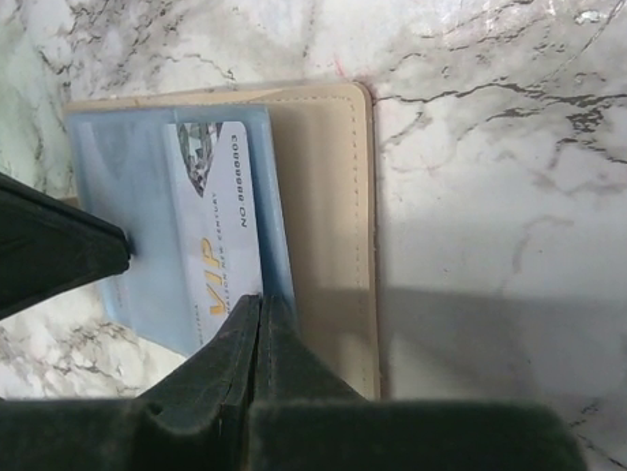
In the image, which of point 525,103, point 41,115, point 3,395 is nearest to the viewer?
point 525,103

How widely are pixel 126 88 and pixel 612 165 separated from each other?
165 mm

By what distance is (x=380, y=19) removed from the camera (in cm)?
12.3

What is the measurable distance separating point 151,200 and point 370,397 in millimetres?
102

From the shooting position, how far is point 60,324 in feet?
1.029

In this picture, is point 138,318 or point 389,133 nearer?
point 389,133

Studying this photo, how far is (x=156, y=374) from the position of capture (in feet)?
0.809

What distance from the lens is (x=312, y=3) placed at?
13.4 cm

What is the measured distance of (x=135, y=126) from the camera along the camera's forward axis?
0.607 feet

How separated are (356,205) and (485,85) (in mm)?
44

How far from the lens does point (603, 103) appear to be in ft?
0.325

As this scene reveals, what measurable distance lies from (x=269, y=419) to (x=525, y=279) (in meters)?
0.097

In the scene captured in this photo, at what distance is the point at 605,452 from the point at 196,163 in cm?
12.9

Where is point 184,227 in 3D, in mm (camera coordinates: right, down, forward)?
(-44, -3, 179)

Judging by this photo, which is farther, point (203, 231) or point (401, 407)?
point (203, 231)

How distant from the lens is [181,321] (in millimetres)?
200

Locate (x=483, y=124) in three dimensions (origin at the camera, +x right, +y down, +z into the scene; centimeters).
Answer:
(3.6, -2.3, 11.4)

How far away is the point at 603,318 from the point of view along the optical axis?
0.359 feet

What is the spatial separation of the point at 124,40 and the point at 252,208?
3.57 inches

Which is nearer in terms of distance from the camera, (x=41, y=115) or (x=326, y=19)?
(x=326, y=19)

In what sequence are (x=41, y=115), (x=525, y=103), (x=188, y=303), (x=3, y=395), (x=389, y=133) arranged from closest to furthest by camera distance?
1. (x=525, y=103)
2. (x=389, y=133)
3. (x=188, y=303)
4. (x=41, y=115)
5. (x=3, y=395)

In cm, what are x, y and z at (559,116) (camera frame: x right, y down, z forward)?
(4.7, -2.3, 10.4)

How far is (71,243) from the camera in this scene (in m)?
0.193
